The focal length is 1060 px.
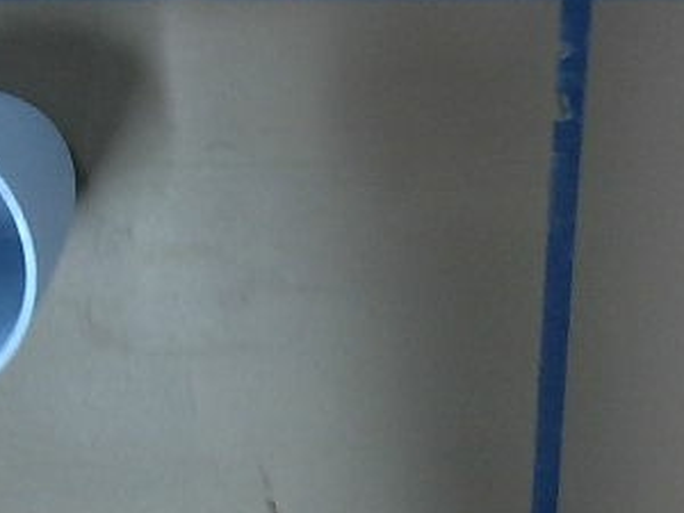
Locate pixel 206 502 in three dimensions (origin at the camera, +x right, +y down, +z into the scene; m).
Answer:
(-0.051, 0.093, 0.397)

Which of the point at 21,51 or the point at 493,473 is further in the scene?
the point at 493,473

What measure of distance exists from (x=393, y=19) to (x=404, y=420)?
0.473ft

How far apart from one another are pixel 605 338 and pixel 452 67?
11.2cm

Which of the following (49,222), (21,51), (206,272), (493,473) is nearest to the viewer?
(49,222)

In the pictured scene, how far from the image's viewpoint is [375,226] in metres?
0.37

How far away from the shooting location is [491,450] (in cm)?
39.5

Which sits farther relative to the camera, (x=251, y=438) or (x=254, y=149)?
(x=251, y=438)

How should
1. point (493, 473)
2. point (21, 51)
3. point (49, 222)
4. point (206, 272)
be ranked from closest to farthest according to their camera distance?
point (49, 222)
point (21, 51)
point (206, 272)
point (493, 473)

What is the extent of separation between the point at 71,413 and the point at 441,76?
0.591 feet

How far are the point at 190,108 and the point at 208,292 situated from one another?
0.07m

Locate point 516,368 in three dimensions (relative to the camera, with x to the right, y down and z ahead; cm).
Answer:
(6.3, 4.0, 38.6)

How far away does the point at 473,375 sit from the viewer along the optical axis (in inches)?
15.19

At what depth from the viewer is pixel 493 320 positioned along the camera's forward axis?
0.38 meters

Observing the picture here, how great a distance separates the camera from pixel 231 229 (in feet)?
1.20

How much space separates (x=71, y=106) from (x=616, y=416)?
0.22m

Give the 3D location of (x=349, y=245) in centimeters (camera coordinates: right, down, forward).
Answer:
(0.3, -0.4, 37.0)

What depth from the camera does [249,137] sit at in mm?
358

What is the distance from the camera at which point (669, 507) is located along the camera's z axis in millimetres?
404

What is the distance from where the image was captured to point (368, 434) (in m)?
0.39

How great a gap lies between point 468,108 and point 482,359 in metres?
0.09

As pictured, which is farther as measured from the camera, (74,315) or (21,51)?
(74,315)

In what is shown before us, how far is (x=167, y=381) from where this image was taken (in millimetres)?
383
